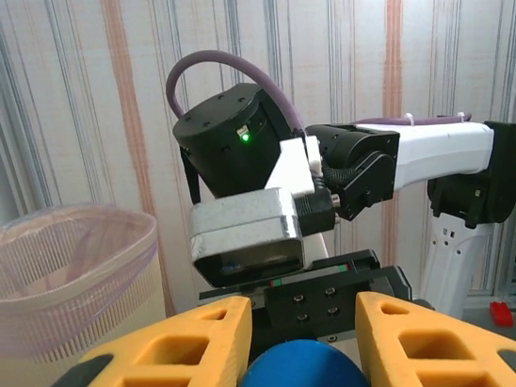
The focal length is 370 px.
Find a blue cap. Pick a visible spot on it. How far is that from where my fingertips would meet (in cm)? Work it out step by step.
Where the fingertips would meet: at (300, 308), depth ≈ 9.4 cm
Blue cap: at (301, 377), depth ≈ 7.3 cm
Forward = object depth - fingertip depth = 7.3 - 9.4 = -2.1 cm
Right of the fingertips ≈ 0.0 cm
Down from the fingertips ≈ 0.6 cm
Total distance = √(forward² + right² + down²) = √((-2.1)² + 0.0² + 0.6²) = 2.2 cm
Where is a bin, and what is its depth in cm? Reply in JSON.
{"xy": [66, 271], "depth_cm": 65.6}
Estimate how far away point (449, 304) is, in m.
0.466
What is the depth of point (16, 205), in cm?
79.7
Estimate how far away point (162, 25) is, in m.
0.688
